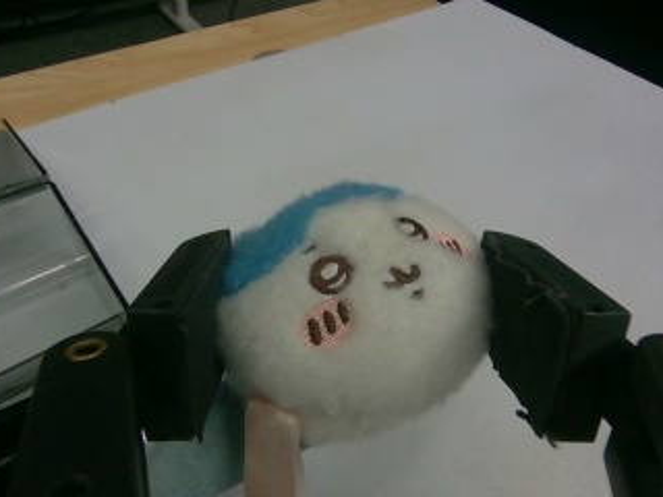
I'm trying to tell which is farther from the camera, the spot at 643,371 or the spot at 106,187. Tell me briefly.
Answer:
It would be the spot at 106,187.
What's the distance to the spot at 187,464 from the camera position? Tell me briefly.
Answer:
Its depth is about 76 mm.
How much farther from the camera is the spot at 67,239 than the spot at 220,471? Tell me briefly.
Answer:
Something like 134 mm.
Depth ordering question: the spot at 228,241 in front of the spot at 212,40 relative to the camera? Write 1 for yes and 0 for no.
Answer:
1
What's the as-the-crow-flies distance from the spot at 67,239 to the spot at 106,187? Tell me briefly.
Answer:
About 41 mm, straight-line.
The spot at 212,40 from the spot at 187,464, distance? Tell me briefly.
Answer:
I get 396 mm.
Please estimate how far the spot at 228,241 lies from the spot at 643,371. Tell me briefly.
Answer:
Best guess: 73 mm.
